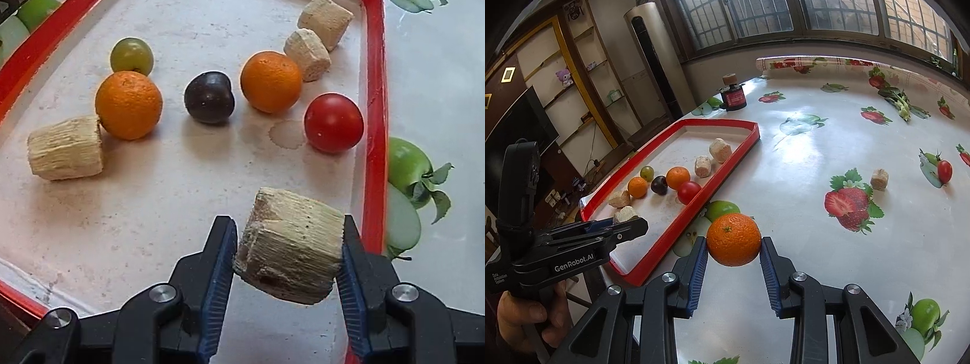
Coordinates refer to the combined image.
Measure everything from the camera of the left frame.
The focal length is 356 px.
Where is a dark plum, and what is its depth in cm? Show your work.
Location: (209, 97)
Edge pixels: (209, 71), (209, 125)
Size in pixels = 125 - 71 = 54 px
True size ≈ 2.8 cm
Distance = focal length * true size / size in pixels = 356 * 2.8 / 54 = 18.5 cm
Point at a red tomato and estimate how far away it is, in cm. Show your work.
Location: (334, 123)
Edge pixels: (333, 92), (333, 155)
Size in pixels = 155 - 92 = 63 px
True size ≈ 3.3 cm
Distance = focal length * true size / size in pixels = 356 * 3.3 / 63 = 18.6 cm
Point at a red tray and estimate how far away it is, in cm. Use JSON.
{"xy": [374, 114], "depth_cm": 19.8}
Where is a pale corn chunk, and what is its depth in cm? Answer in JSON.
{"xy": [290, 252], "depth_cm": 9.9}
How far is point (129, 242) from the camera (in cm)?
14.3
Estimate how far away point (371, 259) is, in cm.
9.5
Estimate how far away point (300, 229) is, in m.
0.10
